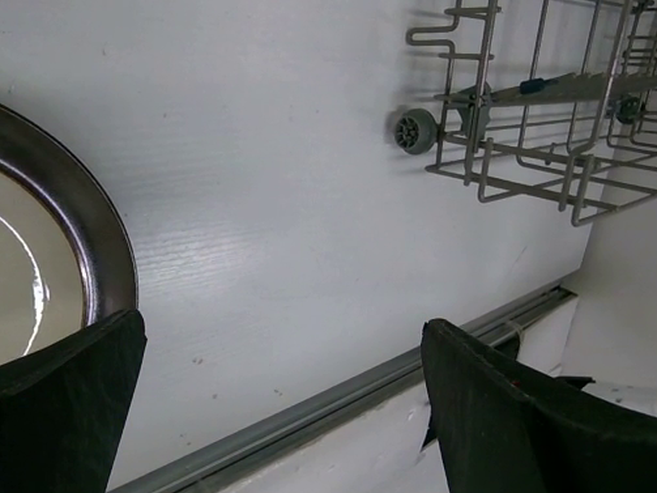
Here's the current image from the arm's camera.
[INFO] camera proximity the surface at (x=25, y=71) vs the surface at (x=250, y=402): the surface at (x=25, y=71)
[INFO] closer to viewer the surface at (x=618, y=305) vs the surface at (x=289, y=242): the surface at (x=289, y=242)
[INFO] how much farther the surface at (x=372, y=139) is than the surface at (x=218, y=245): 7.4 cm
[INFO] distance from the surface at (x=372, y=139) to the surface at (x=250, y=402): 23.7 cm
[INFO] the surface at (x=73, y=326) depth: 27.7 cm
